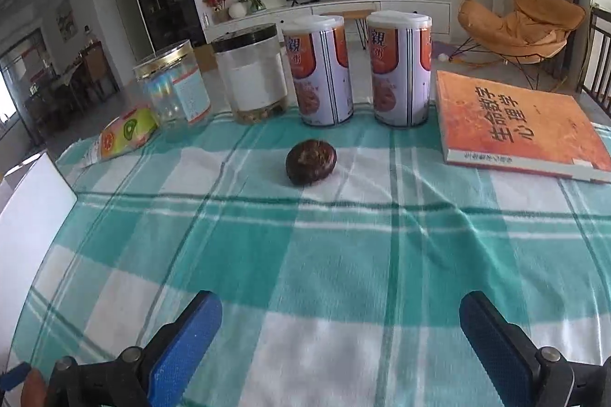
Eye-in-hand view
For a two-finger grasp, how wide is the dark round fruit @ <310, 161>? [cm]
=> 4.5 cm.
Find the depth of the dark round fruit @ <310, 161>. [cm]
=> 23.9 cm.
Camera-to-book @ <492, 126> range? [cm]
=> 23.9 cm.
